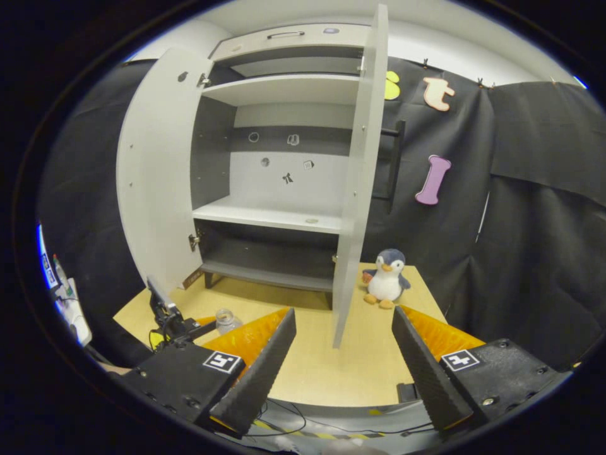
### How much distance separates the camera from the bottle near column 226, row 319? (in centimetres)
Roughly 39.8 centimetres.

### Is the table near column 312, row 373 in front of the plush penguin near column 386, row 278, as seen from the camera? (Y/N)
Y.

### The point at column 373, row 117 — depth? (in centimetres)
That's 19.3 centimetres.

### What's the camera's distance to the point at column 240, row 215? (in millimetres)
About 593 millimetres from the camera.

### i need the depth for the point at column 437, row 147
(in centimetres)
Somewhere near 76.3 centimetres.

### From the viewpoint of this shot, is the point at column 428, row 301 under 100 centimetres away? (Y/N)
Y.

